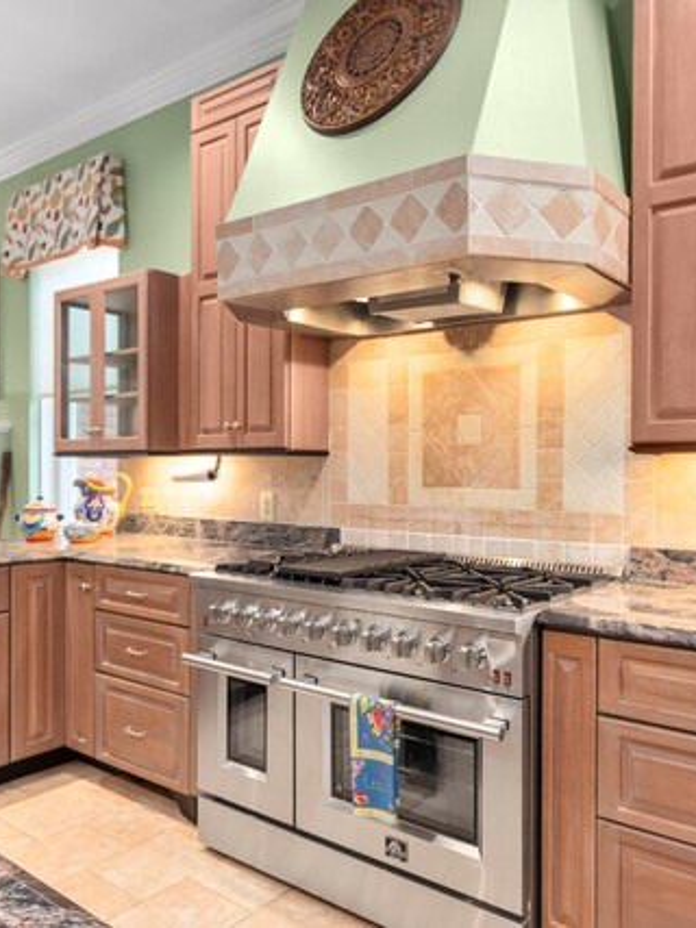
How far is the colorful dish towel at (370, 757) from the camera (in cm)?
213.3
